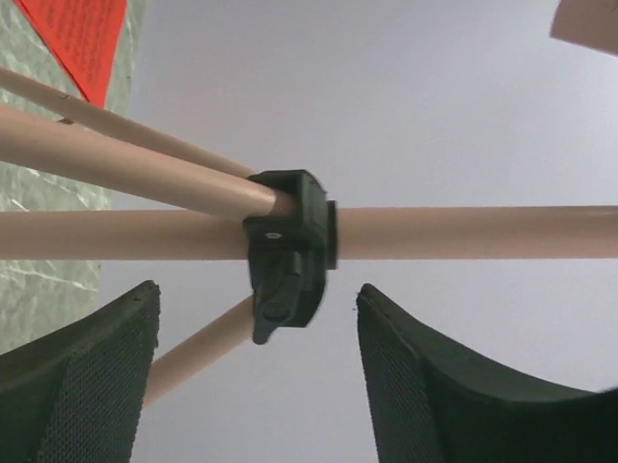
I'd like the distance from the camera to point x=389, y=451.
11cm, roughly.
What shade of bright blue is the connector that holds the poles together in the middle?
The connector isn't blue; it is black.
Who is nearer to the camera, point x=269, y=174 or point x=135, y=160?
Should be point x=135, y=160.
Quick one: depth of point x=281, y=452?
Estimated at 52cm.
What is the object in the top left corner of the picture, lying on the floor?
It is a flat red item that looks like a piece of cloth or paper.
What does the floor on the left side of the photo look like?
Greenish-grey with a marbled pattern
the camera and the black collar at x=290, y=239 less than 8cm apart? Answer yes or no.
no
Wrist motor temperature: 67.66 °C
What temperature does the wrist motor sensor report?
67.66 °C
